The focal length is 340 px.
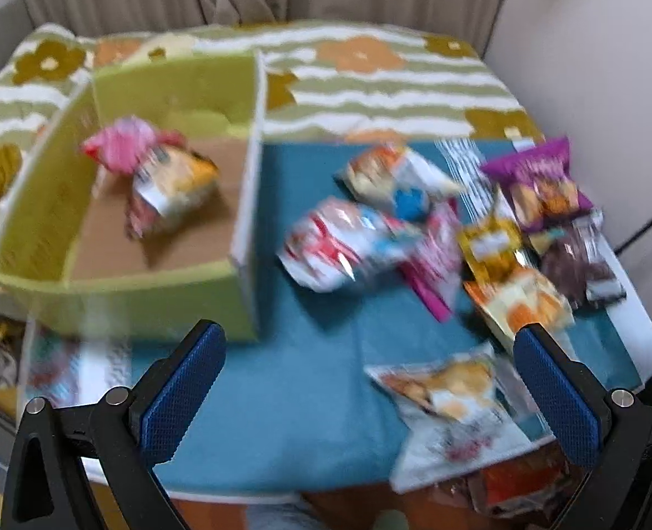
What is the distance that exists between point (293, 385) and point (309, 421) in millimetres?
35

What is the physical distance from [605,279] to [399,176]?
0.275 metres

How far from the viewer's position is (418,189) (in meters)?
0.354

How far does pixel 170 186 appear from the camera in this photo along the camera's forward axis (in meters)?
0.328

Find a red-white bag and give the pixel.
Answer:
[338,249]

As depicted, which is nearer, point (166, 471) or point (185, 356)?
point (185, 356)

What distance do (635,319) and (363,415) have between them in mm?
346

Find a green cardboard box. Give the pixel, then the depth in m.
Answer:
(149, 288), 0.223 m

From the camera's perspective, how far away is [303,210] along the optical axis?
394 millimetres

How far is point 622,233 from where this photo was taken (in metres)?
0.682

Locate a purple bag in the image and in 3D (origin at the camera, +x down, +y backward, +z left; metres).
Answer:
(538,182), at (-0.101, -0.362, -0.266)

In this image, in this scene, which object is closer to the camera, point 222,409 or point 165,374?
point 165,374

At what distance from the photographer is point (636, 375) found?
265mm

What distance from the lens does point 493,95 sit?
920 mm

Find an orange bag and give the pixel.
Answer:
(521, 304)

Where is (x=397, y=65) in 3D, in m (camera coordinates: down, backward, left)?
(-0.669, -0.997, -0.228)

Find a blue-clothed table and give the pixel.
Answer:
(305, 388)

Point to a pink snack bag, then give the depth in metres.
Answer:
(121, 149), 0.347 metres

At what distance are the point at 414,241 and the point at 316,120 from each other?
0.593 m

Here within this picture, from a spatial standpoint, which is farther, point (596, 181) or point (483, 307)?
point (596, 181)

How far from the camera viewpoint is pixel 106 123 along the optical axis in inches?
16.15

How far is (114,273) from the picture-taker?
346 millimetres

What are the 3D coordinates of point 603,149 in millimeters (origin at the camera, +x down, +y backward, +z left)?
(-323, -712, -804)
